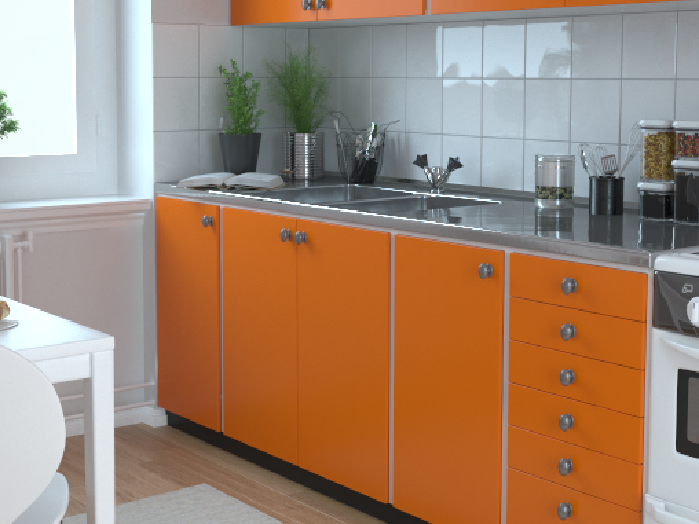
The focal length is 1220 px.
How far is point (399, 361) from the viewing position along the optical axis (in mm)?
3270

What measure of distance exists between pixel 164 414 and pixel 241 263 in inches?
32.1

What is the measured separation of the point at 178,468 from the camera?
3898 mm

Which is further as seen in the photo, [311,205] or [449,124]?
[449,124]

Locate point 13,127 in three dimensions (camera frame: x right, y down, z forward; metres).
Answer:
(-1.10, -0.44, 3.98)

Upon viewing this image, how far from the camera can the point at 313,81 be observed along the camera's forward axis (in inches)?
166

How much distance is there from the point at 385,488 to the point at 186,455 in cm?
91

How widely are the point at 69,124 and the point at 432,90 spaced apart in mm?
1289

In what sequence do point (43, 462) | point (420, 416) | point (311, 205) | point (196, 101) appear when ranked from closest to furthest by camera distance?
point (43, 462), point (420, 416), point (311, 205), point (196, 101)

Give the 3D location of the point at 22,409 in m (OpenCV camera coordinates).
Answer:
(-0.50, 0.22, 1.88)

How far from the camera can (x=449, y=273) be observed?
121 inches

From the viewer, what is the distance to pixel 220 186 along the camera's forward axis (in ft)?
13.1

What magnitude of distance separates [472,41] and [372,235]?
36.2 inches

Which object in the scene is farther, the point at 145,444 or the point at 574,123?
the point at 145,444

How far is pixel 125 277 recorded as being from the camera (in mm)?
4312

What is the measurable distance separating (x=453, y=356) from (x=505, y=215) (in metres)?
0.43

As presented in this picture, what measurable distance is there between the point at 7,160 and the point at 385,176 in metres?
1.30

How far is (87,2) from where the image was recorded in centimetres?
425

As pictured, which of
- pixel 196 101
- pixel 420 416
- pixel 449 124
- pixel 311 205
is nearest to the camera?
pixel 420 416

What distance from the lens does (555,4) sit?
10.2 ft

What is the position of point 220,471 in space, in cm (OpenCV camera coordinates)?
(-40, 65, 387)

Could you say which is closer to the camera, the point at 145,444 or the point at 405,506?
the point at 405,506

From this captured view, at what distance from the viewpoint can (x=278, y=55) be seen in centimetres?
449
